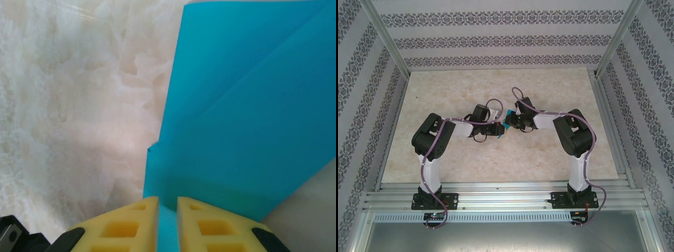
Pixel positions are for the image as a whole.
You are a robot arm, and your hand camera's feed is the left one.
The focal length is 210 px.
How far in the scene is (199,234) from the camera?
61mm

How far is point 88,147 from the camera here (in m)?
0.142

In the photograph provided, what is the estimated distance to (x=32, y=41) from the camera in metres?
0.185

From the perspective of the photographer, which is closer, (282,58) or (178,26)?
(282,58)

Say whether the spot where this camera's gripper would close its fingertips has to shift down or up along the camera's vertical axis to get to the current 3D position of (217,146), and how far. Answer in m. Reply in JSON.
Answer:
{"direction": "up", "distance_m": 0.029}

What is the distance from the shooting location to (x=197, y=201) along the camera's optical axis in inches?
3.28

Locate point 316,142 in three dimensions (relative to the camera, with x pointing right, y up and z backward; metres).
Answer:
(0.042, -0.004, -0.059)

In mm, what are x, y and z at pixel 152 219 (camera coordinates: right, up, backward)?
(-5, -31, -69)

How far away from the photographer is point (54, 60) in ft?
0.529

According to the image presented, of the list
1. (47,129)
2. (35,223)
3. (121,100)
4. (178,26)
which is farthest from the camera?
(35,223)

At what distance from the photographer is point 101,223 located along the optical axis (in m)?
0.066

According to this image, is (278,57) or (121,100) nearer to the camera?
(278,57)

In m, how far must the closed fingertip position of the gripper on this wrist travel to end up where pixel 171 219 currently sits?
0.008

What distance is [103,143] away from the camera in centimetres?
12.9

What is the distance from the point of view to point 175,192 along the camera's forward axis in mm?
94

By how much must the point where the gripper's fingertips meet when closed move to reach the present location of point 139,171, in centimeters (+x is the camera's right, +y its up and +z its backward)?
(-1.6, 1.3, -1.7)

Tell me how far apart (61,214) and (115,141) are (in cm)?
11.4

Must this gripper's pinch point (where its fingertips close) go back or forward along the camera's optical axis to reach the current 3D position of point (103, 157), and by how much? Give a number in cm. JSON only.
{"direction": "forward", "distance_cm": 3.7}

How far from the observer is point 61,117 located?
0.163 meters

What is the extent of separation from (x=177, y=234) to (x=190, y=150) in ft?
0.133

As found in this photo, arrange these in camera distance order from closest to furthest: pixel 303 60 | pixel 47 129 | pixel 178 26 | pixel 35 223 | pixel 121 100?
1. pixel 303 60
2. pixel 178 26
3. pixel 121 100
4. pixel 47 129
5. pixel 35 223

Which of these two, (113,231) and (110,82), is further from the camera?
(110,82)

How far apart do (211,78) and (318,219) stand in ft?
0.186

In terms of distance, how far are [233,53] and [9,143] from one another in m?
0.310

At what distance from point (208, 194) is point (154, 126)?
40mm

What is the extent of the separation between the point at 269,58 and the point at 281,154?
0.030 m

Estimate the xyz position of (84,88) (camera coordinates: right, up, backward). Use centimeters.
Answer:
(-5.6, 2.7, -13.8)
